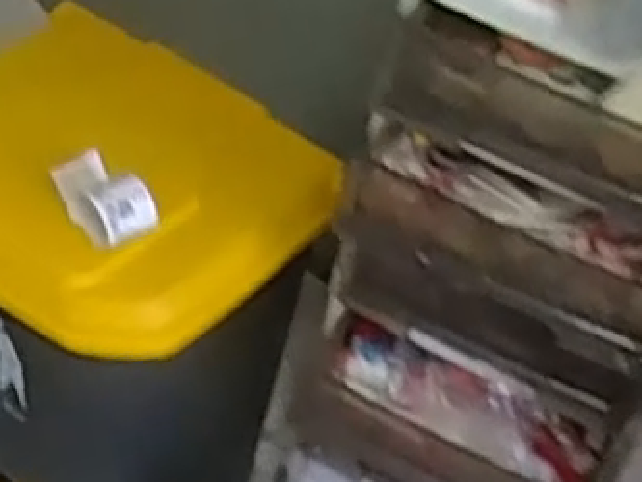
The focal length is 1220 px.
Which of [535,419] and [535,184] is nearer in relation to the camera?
[535,184]

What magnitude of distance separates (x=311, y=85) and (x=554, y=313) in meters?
1.229

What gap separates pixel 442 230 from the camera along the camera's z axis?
105.0cm

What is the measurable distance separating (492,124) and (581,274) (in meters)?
0.141

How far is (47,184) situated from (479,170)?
1.512 feet

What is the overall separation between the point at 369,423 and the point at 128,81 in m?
0.467

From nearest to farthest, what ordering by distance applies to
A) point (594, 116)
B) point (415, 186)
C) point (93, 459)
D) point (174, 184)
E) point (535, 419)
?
point (594, 116)
point (415, 186)
point (535, 419)
point (174, 184)
point (93, 459)

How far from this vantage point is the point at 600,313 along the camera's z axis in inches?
39.50

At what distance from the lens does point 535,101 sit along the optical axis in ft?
3.153

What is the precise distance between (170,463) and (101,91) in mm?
482

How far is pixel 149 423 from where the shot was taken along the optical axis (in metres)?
1.459

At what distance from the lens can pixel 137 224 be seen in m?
1.165

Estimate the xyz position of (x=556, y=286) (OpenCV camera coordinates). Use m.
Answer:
(0.193, 0.037, 1.018)

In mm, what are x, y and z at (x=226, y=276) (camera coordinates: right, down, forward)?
(-93, 35, 1198)

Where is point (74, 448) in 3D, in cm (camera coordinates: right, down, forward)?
(-29.4, 24.7, 144.3)

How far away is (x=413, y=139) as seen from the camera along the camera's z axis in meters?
1.071

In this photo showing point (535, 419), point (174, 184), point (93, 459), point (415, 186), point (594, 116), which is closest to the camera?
point (594, 116)

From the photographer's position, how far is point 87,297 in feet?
3.905

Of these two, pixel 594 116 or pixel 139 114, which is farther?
pixel 139 114

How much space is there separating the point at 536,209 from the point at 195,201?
42.2cm

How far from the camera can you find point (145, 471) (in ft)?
4.858

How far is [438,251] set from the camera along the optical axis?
104.4 centimetres
